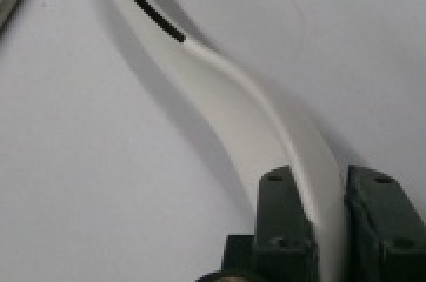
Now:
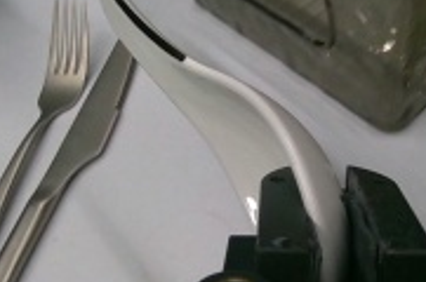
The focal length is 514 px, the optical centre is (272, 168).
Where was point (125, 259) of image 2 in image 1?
[140, 36]
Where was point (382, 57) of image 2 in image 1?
out of view
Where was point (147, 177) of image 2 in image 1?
out of view
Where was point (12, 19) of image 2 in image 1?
out of view
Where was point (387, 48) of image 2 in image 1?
out of view
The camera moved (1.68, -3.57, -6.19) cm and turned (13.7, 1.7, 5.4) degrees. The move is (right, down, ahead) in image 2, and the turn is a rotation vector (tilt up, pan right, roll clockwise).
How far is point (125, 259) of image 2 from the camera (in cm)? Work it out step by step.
In image 1: (140, 36)
Lens distortion: small
Corrected for the turn = (140, 36) rotated by (-13.7, -1.7, -5.4) degrees = (122, 174)
Disparity in y = 174 − 259 = -85 px
Pixels from centre = 174 − 168 = 6 px
Depth = (focal length × move down − pixels from centre × move ahead) / disparity = (514 × (-3.57) − 6 × (-6.19)) / (-85) = (-1834.98 − (-37.14)) / (-85) = -1797.84 / (-85) = 21.2 cm
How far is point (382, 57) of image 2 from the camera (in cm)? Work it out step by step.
In image 1: out of view, so can't triangulate
Depth by eye ≈ 19.3 cm
